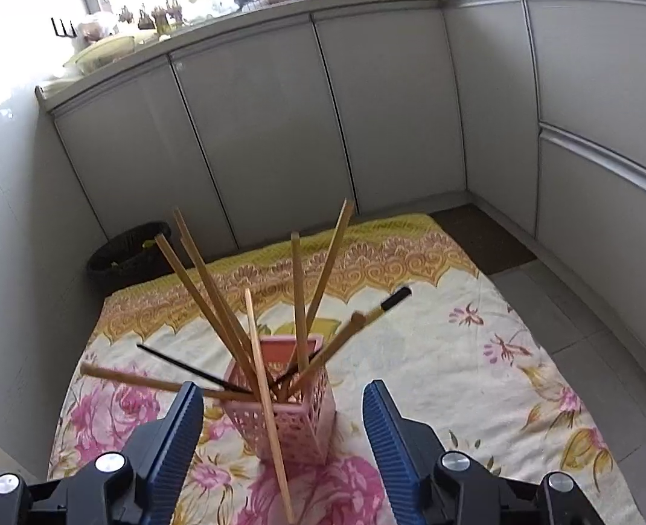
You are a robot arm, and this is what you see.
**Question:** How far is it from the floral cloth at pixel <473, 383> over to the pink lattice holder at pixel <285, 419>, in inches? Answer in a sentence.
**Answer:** A straight line from the floral cloth at pixel <473, 383> to the pink lattice holder at pixel <285, 419> would be 7.7 in long.

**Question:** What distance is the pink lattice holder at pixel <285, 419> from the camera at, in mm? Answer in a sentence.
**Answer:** The z-distance from the camera to the pink lattice holder at pixel <285, 419> is 259 mm.

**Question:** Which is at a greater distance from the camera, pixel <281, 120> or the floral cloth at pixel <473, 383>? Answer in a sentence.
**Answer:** Of pixel <281, 120> and the floral cloth at pixel <473, 383>, the one farther from the camera is pixel <281, 120>.

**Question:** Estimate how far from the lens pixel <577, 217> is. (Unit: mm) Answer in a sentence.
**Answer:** From the viewpoint of this photo, pixel <577, 217> is 691 mm away.

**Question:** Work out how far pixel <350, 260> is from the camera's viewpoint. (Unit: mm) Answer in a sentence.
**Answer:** The range from the camera to pixel <350, 260> is 560 mm.

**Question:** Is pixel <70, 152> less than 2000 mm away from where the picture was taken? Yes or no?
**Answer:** Yes

